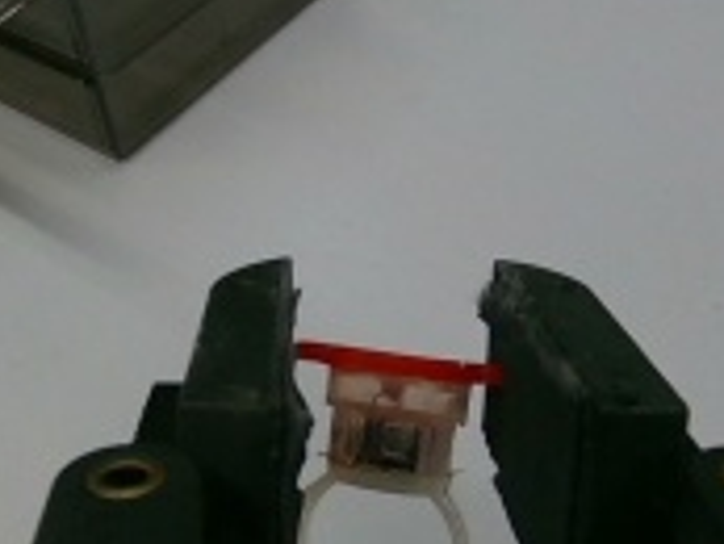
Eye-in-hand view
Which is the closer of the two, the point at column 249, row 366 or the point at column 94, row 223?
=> Measured from the camera, the closer of the point at column 249, row 366 and the point at column 94, row 223 is the point at column 249, row 366.
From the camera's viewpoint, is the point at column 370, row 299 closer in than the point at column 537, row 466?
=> no
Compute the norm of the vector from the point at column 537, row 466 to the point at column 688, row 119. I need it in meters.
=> The Euclidean distance from the point at column 537, row 466 to the point at column 688, row 119 measures 0.255 meters.
